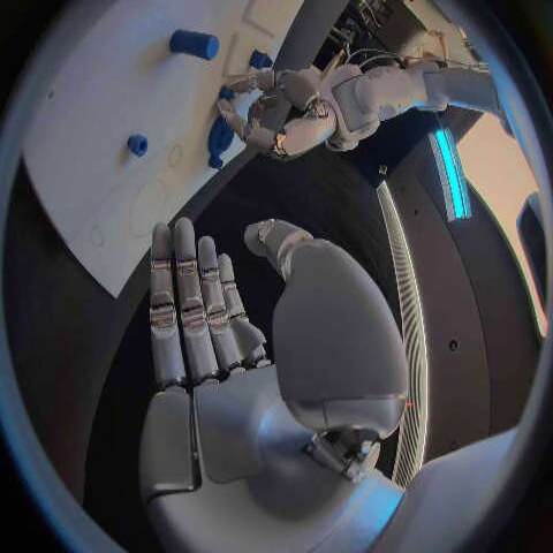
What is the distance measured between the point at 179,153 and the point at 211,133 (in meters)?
0.068

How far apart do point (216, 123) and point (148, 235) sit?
0.164 metres

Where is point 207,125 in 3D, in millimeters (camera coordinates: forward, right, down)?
(170, -93, -172)

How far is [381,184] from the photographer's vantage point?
2.543 meters

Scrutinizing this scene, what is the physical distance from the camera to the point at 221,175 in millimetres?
357

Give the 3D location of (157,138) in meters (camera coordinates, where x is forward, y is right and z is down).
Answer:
(0.105, -0.115, -0.109)

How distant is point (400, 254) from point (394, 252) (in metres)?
0.109

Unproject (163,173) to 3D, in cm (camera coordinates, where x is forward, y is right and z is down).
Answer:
(14.2, -13.1, -9.8)

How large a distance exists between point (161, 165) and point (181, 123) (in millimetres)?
44

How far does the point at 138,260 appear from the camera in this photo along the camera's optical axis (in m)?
0.168

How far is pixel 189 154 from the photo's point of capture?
0.172 m

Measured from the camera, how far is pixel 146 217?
0.150 metres

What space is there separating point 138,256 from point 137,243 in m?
0.020

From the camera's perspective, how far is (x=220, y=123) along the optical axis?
185 millimetres

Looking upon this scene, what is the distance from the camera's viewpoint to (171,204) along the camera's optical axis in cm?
19.2

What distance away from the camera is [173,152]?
14.0cm

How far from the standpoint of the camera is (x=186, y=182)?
0.659 feet

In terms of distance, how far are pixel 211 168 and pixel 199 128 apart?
9.8 cm
